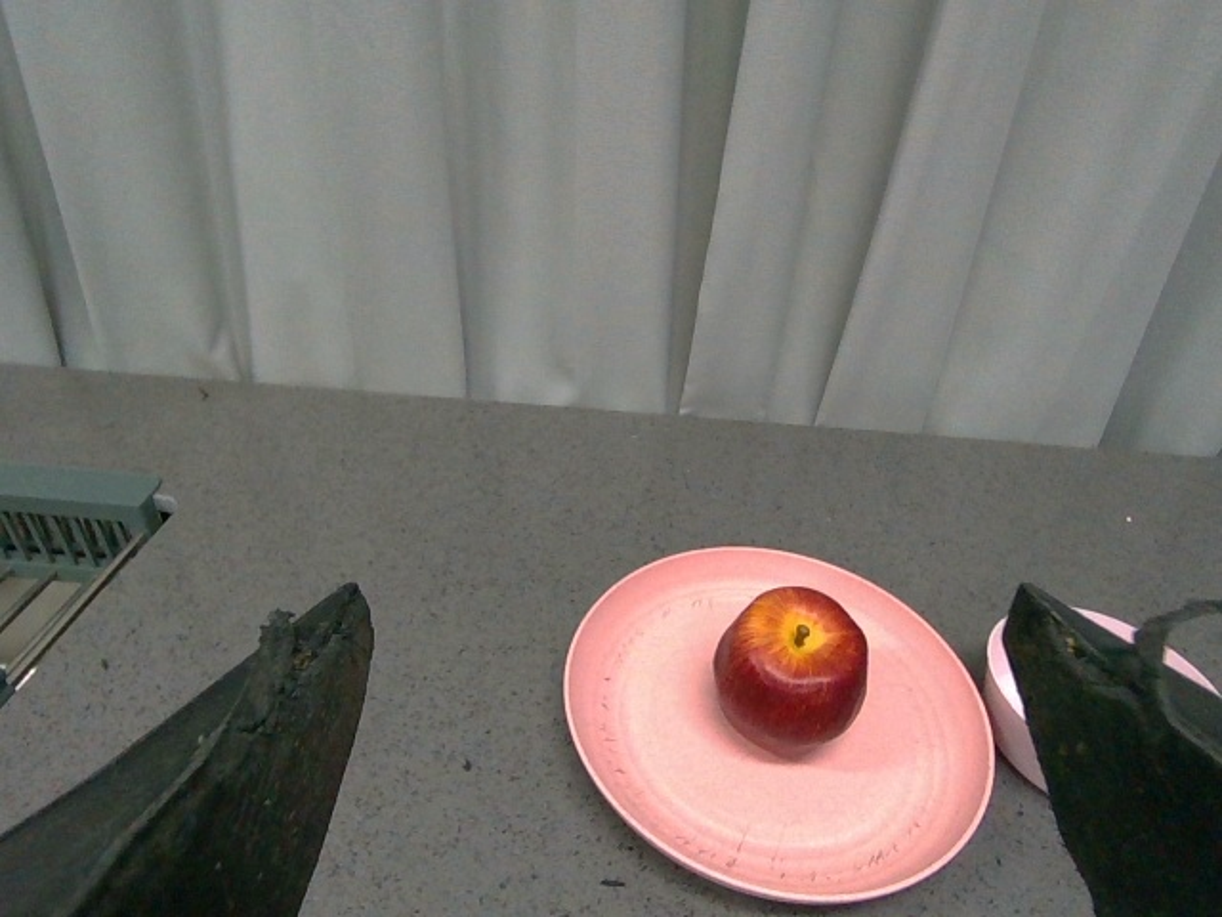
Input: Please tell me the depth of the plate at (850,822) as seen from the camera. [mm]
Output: About 378 mm from the camera.
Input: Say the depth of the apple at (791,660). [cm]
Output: About 37.3 cm from the camera.
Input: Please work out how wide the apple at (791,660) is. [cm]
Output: That'd be about 8.2 cm.
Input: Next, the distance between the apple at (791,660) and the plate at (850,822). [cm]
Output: Close to 8.9 cm.
